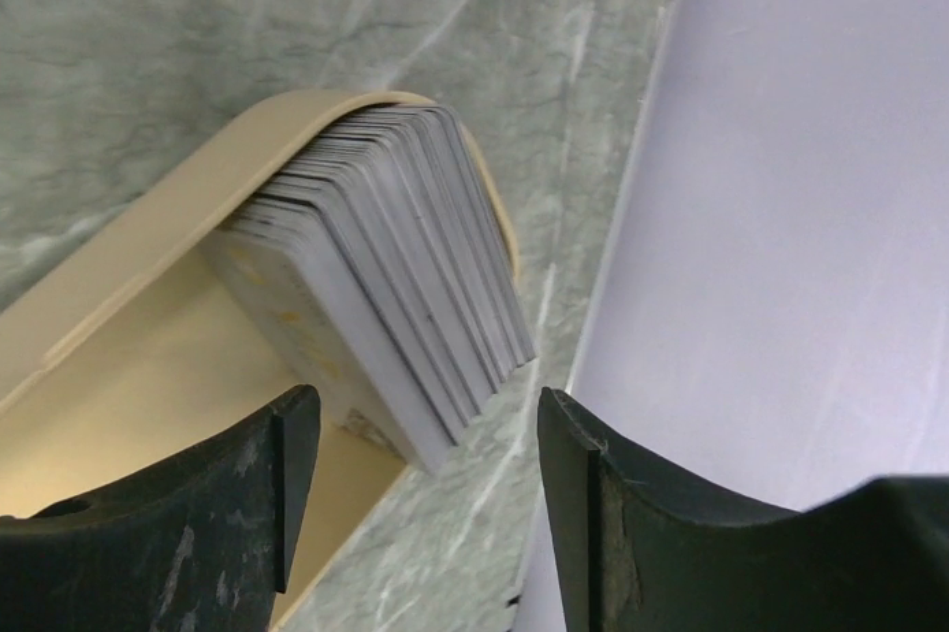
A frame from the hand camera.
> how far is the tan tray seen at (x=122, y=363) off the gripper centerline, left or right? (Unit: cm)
left by 7.9
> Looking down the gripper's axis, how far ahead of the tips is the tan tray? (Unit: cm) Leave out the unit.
0.9
